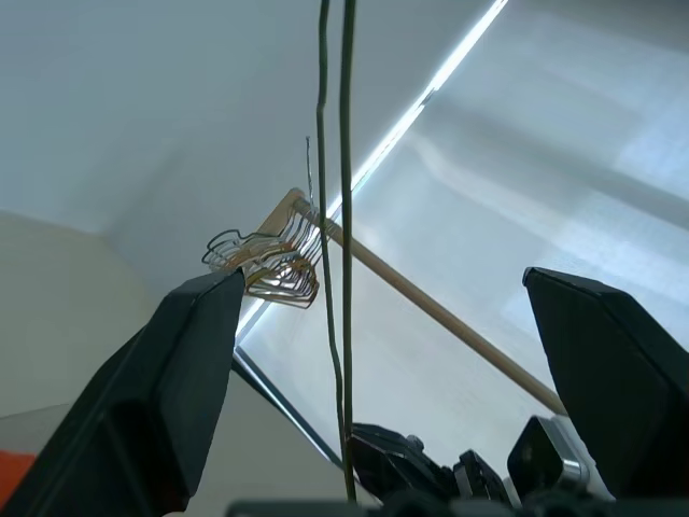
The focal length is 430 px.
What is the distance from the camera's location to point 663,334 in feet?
0.231

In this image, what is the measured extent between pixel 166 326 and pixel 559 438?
0.235 m

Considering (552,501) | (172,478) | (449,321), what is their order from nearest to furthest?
(552,501) < (172,478) < (449,321)

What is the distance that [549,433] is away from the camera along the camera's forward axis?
0.234 metres

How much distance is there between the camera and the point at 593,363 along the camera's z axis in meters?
0.079

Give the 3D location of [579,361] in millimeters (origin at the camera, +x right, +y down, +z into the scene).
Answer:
(47, 20, 84)

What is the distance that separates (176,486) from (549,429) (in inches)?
8.98

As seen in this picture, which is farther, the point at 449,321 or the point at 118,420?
the point at 449,321

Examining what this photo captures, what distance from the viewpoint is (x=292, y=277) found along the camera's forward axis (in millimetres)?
860

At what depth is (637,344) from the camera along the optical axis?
0.069 meters

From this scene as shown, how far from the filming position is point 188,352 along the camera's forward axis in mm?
70

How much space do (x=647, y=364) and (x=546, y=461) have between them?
0.199 m

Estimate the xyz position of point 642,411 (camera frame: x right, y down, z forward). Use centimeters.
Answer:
(4.7, 2.4, 6.7)

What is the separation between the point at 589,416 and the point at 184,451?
75 millimetres

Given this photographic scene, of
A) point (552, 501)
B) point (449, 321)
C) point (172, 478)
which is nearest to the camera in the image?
point (552, 501)

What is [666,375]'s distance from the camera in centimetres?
6.3

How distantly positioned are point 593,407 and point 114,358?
8.6cm

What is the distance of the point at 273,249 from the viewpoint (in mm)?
788

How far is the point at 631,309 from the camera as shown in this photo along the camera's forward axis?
0.251 ft

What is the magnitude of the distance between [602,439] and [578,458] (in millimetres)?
178

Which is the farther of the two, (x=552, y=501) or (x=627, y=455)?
(x=627, y=455)

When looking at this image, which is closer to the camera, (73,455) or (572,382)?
(73,455)

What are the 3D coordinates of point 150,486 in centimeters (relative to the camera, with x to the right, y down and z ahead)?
(-3.1, 3.6, 6.6)
